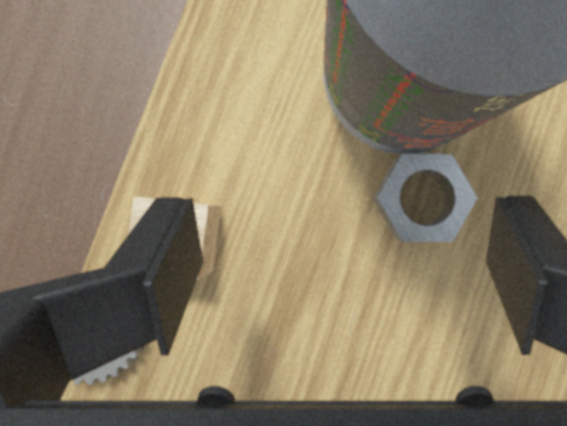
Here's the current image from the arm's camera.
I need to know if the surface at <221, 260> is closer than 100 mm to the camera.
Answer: no
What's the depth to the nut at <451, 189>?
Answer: 192 mm
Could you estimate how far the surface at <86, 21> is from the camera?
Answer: 214 mm
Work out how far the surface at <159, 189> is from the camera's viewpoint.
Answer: 212 mm
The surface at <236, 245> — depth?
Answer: 210 mm
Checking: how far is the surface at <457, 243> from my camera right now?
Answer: 204 mm
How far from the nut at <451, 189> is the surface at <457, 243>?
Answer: 25 mm
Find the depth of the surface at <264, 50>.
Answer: 209 mm
